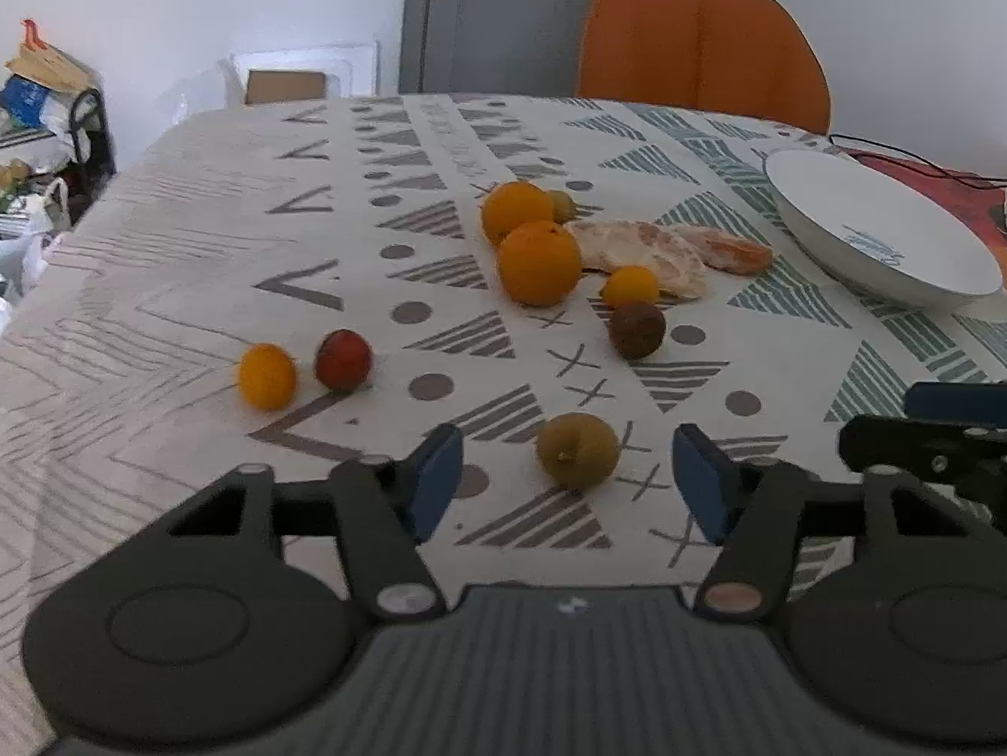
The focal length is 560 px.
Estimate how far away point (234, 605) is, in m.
0.051
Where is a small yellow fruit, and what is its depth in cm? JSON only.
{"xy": [630, 287], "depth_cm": 26.7}
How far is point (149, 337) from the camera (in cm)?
19.7
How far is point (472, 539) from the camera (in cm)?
16.4
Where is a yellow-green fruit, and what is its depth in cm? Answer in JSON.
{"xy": [577, 449], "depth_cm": 18.1}
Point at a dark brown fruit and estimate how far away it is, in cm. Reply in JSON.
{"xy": [637, 330], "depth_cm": 24.0}
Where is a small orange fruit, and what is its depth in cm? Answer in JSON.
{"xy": [266, 375], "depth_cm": 18.0}
